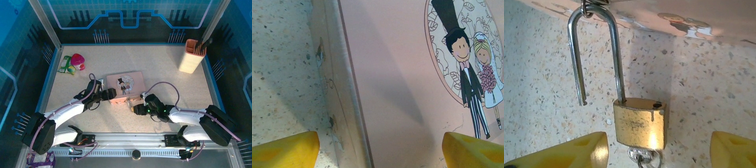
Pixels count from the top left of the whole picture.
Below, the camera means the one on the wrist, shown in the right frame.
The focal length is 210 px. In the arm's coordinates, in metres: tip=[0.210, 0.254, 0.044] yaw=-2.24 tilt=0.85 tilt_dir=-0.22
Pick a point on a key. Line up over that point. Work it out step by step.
Key: at (643, 154)
Going straight down, the gripper lands at: (685, 138)
Offset right in the picture ~ -0.027 m
Offset up in the picture ~ -0.009 m
Picture right, in the arm's axes = (cos(yaw), sin(yaw)) = (cos(-2.24), sin(-2.24)) = (-0.620, -0.784)
Picture up, in the arm's axes = (-sin(yaw), cos(yaw)) = (0.784, -0.620)
Move = offset right * picture right + offset up * picture up = -0.027 * (-0.620, -0.784) + (-0.009) * (0.784, -0.620) = (0.010, 0.027) m
Target = tip + move = (0.210, 0.254) + (0.010, 0.027) = (0.220, 0.281) m
Distance to move = sqrt(0.010**2 + 0.027**2) = 0.029 m
Lined up to begin with (within 0.02 m)? 0.029 >= 0.02, so no
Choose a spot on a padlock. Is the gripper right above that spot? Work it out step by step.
Padlock: at (640, 122)
Going straight down, the gripper lands at: (685, 138)
Offset right in the picture ~ -0.017 m
Offset up in the picture ~ 0.009 m
Picture right, in the arm's axes = (cos(yaw), sin(yaw)) = (cos(-2.24), sin(-2.24)) = (-0.620, -0.784)
Picture up, in the arm's axes = (-sin(yaw), cos(yaw)) = (0.784, -0.620)
Move = offset right * picture right + offset up * picture up = -0.017 * (-0.620, -0.784) + 0.009 * (0.784, -0.620) = (0.018, 0.008) m
Target = tip + move = (0.210, 0.254) + (0.018, 0.008) = (0.228, 0.262) m
Distance to move = sqrt(0.018**2 + 0.008**2) = 0.01970 m
Lined up (within 0.02 m)? 0.01970 < 0.02, so yes
